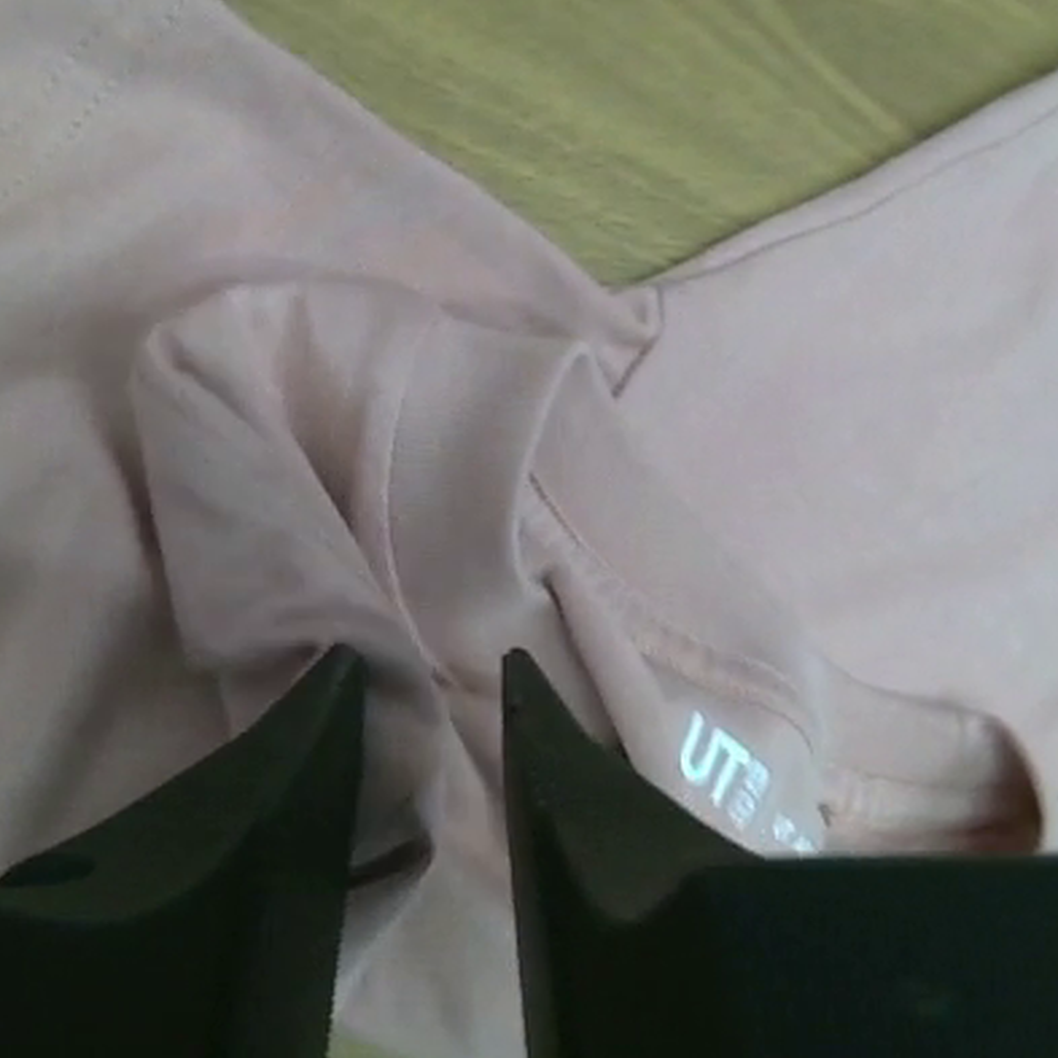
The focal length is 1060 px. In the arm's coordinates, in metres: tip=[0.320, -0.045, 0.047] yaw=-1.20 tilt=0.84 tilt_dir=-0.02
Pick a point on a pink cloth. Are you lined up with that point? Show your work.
Pink cloth: pixel (130, 386)
Where the gripper would land if it went straight down: (409, 663)
Gap right in the picture ≈ -0.036 m
Gap up in the picture ≈ 0.041 m
Picture right, in the arm's axes = (cos(yaw), sin(yaw)) = (cos(-1.20), sin(-1.20)) = (0.362, -0.932)
Picture up, in the arm's axes = (-sin(yaw), cos(yaw)) = (0.932, 0.362)
Move = gap right · picture right + gap up · picture up = -0.036 · (0.362, -0.932) + 0.041 · (0.932, 0.362) = (0.025, 0.048) m
New position = tip + move = (0.320, -0.045) + (0.025, 0.048) = (0.345, 0.003) m
Distance to move = √(0.025² + 0.048²) = 0.054 m
Lined up (within 0.02 m)? 0.054 ≥ 0.02, so no
